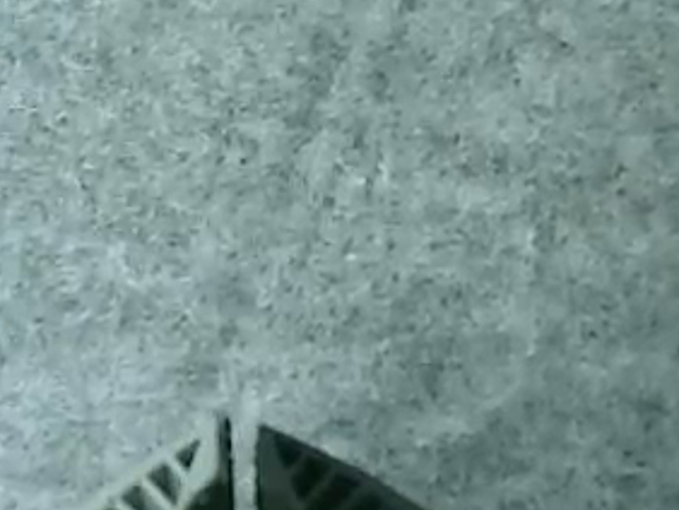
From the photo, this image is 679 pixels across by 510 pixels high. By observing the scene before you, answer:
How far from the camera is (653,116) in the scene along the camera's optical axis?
16.9 cm

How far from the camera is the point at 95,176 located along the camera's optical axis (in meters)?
0.169

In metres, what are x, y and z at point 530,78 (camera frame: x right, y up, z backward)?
(0.030, 0.027, -0.170)

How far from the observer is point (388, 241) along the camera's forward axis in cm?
16.8

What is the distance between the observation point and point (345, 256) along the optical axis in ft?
0.551

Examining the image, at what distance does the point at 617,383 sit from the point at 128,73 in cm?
9.0

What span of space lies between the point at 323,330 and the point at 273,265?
13 millimetres

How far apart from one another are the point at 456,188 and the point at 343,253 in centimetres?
2.0

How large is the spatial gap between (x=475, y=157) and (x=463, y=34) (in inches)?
0.76

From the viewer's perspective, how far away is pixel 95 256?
168mm

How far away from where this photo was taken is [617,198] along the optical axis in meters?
0.168

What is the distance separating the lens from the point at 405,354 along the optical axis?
0.546ft

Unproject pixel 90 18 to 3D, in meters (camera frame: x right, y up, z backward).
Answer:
(-0.039, 0.037, -0.171)

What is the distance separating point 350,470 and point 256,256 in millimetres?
54

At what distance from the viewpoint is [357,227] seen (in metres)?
0.168

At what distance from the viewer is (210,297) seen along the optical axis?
0.550 ft

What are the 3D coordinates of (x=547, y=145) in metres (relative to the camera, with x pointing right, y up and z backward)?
(0.032, 0.017, -0.169)
